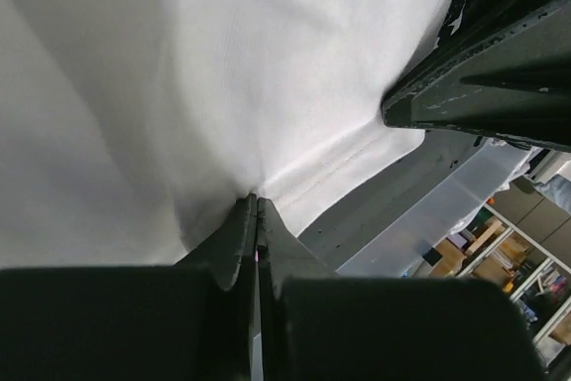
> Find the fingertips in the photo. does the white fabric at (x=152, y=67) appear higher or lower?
higher
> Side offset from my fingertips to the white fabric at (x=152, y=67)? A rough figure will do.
23mm to the left
